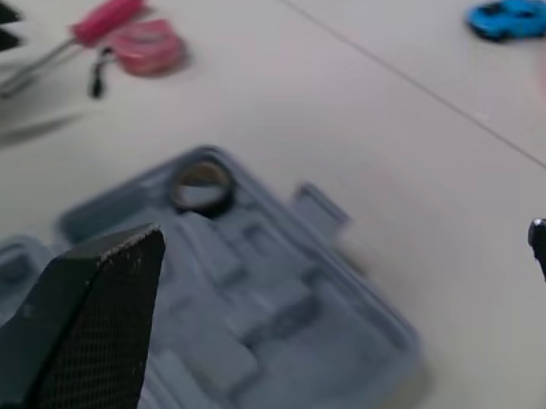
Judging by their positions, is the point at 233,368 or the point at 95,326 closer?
the point at 95,326

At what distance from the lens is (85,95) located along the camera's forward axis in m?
0.44

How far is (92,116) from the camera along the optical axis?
1.373 ft

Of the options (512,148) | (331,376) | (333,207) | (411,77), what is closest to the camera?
(331,376)

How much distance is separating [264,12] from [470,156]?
25.8cm

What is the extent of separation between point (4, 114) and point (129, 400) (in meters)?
0.40

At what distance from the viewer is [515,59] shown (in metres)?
0.47

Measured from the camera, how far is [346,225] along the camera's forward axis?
1.020 feet

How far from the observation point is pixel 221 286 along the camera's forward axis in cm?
30.5

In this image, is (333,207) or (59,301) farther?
(333,207)

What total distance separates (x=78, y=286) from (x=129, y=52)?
416mm

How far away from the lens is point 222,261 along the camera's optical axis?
0.31m

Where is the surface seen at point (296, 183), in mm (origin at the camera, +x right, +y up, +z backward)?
(16, 14, -366)

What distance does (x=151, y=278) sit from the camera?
0.10m

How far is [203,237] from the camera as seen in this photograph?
1.066ft

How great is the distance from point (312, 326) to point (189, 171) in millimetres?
136

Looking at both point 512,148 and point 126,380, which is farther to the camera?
point 512,148

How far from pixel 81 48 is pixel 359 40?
0.25m

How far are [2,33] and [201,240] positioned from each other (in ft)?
0.76

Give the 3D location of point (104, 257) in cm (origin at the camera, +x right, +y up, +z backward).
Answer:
(-2.4, -0.8, -7.9)

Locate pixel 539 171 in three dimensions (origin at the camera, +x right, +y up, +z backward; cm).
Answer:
(19.4, 2.4, -37.7)

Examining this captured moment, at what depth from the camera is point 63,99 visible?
434 mm

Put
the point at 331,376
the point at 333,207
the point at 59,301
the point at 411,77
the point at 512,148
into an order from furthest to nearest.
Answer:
the point at 411,77 → the point at 512,148 → the point at 333,207 → the point at 331,376 → the point at 59,301
